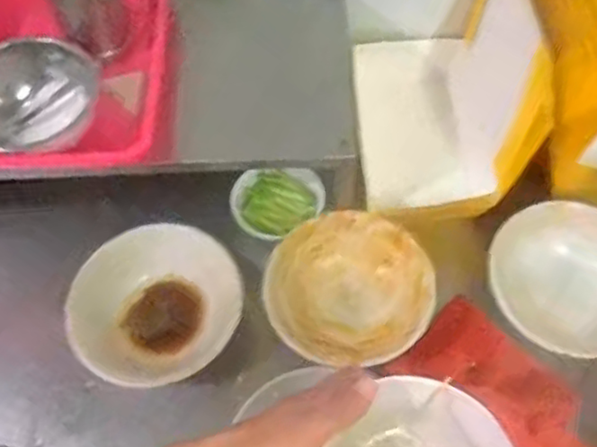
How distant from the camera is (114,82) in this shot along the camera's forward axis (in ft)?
2.051

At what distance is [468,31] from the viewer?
727 millimetres

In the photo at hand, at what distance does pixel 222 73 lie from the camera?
693 mm

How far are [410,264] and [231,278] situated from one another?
6.91 inches

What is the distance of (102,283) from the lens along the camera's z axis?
0.668m

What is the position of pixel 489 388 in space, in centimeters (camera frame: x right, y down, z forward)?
(18.2, 15.7, 62.9)

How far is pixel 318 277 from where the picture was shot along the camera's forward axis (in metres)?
0.665

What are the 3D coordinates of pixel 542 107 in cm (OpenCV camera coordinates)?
(20.9, -10.0, 56.4)

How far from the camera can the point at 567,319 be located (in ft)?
2.033

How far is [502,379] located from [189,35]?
452 mm

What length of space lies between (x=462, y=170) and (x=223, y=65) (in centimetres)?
28.5

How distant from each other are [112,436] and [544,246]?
1.469ft

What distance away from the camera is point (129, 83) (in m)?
0.633

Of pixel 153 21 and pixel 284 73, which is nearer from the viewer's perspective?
pixel 153 21

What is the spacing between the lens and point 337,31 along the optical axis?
0.706m

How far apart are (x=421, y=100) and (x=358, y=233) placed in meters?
0.202

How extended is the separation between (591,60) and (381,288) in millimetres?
283

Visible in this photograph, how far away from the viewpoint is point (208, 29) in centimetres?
66.6

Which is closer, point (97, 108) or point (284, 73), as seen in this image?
point (97, 108)

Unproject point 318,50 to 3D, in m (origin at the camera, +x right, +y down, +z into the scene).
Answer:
(0.022, -0.184, 0.713)

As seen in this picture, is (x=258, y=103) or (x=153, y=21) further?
(x=258, y=103)
